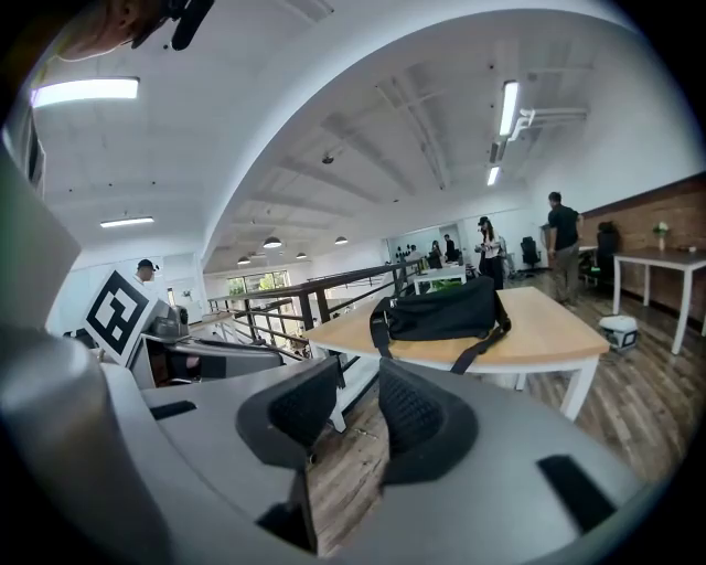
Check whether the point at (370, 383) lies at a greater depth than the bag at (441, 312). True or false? True.
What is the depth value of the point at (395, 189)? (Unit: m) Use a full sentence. The z-distance from the camera to the point at (395, 189) is 5.542 meters.
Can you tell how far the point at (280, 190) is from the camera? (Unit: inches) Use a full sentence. The distance from the camera to the point at (280, 190) is 167.6 inches.
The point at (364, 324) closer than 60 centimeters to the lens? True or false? False.
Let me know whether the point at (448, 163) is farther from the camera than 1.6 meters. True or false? True.
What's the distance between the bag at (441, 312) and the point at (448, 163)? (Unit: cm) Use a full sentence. The actual distance between the bag at (441, 312) and the point at (448, 163) is close to 516.4 centimeters.
